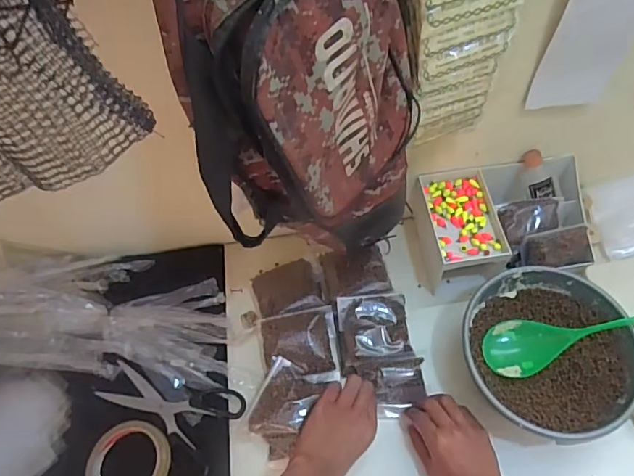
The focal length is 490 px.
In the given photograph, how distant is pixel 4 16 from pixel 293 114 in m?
0.178

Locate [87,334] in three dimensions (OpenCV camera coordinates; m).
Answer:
(-0.299, 0.126, 0.658)

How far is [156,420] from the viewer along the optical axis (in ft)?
2.041

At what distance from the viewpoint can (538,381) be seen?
1.906ft

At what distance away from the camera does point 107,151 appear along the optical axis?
0.227 m

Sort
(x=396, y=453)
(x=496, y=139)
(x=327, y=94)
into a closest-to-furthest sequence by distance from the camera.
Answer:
(x=327, y=94), (x=396, y=453), (x=496, y=139)

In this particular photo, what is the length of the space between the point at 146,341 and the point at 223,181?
372 mm

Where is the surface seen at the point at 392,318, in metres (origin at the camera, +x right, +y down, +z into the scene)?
(0.101, 0.106, 0.647)

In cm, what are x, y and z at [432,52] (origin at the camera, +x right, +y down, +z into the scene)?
(10.3, -16.4, 42.9)

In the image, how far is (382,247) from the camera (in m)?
0.728

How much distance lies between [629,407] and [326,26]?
498 mm

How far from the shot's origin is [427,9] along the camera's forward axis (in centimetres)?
38.7

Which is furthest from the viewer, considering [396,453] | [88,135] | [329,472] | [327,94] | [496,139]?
[496,139]

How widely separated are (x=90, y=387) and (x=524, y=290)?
0.574 meters

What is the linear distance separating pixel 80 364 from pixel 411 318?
0.438 meters

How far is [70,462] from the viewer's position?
0.601m

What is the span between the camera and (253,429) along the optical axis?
0.596m

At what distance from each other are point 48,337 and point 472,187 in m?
0.598

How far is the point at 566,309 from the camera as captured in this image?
604 mm

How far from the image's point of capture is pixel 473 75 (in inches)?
18.57

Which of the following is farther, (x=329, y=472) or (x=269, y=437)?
(x=269, y=437)

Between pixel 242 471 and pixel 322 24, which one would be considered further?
pixel 242 471

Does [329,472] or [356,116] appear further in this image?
[329,472]
